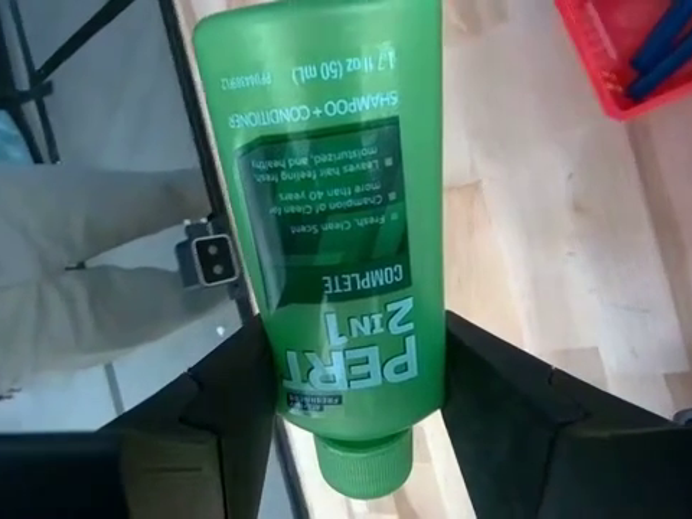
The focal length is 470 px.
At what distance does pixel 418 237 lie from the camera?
8.0 centimetres

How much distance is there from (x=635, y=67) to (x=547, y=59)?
49 millimetres

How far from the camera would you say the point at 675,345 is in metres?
0.28

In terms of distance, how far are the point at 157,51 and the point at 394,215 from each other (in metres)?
1.69

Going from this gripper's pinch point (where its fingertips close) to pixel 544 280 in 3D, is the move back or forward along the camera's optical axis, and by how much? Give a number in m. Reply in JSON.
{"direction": "forward", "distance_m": 0.205}

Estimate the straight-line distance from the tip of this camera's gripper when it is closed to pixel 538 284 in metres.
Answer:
0.24

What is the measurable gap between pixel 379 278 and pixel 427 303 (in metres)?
0.01

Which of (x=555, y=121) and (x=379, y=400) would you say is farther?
(x=555, y=121)

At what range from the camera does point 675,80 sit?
0.26m

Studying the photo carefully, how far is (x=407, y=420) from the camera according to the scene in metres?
0.09

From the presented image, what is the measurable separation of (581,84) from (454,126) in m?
0.08

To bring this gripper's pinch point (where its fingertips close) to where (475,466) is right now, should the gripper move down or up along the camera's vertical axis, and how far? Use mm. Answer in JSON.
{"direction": "down", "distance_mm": 23}

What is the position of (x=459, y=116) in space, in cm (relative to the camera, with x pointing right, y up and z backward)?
(7.7, 9.8, -32.5)

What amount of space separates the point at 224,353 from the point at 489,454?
0.169 ft

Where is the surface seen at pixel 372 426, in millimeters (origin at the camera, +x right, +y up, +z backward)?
(5, -31, -89)

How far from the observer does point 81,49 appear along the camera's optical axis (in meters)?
1.69

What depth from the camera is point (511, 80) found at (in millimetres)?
306

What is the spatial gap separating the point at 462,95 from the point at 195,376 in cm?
29.9

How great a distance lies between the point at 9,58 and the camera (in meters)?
1.95

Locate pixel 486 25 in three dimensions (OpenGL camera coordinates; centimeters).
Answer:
(9.1, 15.2, -30.9)

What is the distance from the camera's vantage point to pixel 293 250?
7.7cm

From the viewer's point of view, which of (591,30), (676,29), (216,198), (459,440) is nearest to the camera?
(459,440)

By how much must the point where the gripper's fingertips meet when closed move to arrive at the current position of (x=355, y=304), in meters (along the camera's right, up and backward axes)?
(-0.003, 0.010, 0.030)

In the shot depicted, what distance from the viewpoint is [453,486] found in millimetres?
369

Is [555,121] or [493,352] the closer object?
[493,352]

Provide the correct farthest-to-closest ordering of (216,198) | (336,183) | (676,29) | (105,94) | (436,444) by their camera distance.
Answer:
1. (105,94)
2. (216,198)
3. (436,444)
4. (676,29)
5. (336,183)

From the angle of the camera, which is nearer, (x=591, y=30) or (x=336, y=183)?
(x=336, y=183)
